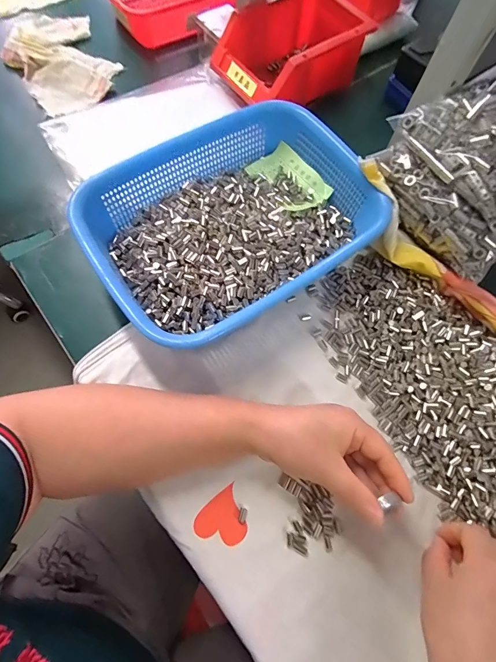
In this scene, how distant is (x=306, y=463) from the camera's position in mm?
254

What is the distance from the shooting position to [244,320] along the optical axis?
29.5 cm

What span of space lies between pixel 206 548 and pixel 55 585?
0.734 ft

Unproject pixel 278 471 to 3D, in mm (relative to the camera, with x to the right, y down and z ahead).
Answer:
(29, 130, 317)

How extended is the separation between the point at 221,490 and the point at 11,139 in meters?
0.507

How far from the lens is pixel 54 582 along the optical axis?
15.10 inches

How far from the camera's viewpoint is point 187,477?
311 millimetres

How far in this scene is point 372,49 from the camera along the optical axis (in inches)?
20.69

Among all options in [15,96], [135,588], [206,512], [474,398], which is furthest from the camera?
[15,96]

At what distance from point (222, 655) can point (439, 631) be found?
30.1 cm

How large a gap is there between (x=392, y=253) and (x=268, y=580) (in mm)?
334

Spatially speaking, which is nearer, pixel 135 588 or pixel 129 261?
pixel 129 261

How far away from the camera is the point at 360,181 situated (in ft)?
1.202

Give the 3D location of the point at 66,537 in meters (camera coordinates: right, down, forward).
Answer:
(-0.221, 0.251, 0.416)

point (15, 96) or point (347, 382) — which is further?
point (15, 96)

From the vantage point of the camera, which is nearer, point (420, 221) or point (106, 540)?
point (420, 221)

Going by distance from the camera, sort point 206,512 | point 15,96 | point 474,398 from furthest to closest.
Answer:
point 15,96 → point 474,398 → point 206,512

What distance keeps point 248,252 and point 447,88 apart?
0.244m

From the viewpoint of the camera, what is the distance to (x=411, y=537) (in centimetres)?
30.7

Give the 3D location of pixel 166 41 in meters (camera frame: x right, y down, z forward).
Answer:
(-0.123, -0.433, 0.513)

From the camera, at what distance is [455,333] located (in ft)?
1.159

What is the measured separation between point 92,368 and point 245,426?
0.171 m

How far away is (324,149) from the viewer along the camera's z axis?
386 mm
